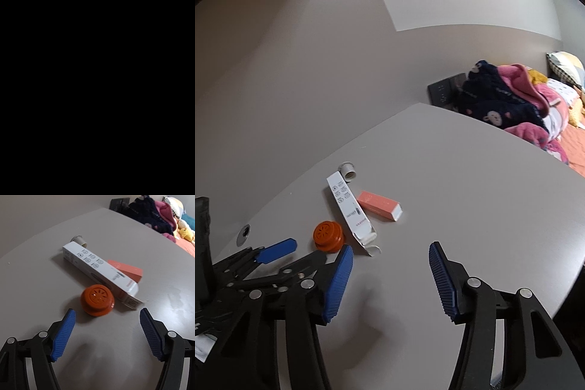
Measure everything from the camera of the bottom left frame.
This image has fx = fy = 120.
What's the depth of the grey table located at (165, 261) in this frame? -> 27.5 centimetres.
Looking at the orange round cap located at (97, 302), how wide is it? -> 4.2 centimetres.
